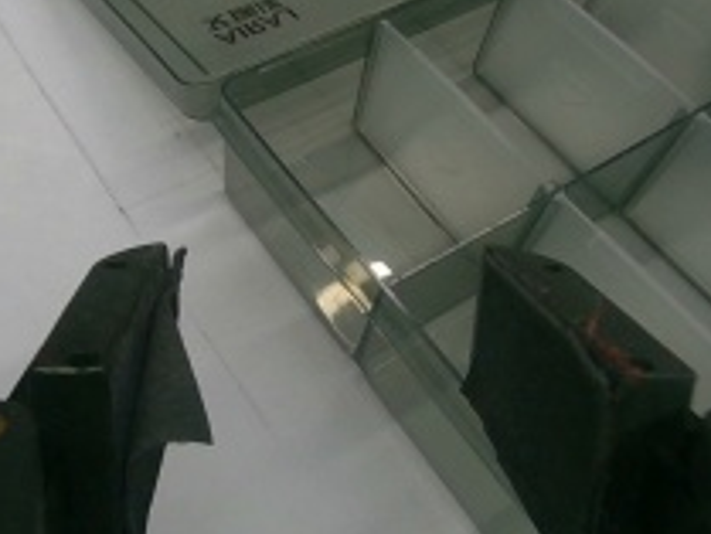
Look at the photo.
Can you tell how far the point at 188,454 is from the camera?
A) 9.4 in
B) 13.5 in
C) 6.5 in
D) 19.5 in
C)
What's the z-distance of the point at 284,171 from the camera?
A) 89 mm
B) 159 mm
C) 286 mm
B)
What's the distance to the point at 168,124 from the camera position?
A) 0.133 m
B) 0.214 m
B)
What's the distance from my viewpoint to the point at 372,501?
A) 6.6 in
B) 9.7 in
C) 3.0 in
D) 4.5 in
A)
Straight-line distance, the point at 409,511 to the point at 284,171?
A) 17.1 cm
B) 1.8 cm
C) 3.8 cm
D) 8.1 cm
D)
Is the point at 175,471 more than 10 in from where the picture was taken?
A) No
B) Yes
A)
